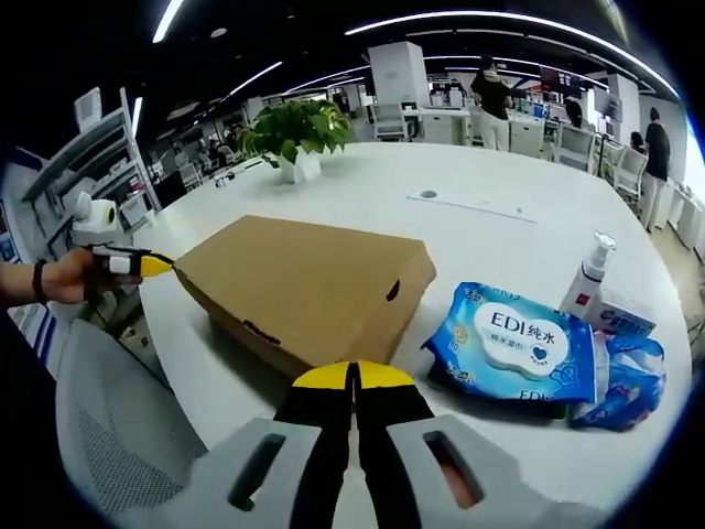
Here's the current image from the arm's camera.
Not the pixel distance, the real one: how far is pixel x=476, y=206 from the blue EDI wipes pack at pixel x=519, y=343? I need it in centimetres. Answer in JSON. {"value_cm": 34.4}
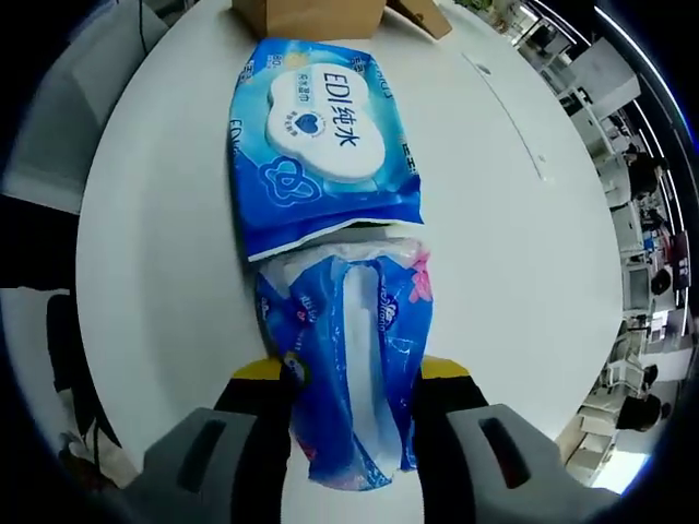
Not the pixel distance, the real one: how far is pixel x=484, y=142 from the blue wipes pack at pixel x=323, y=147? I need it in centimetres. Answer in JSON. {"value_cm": 20.6}
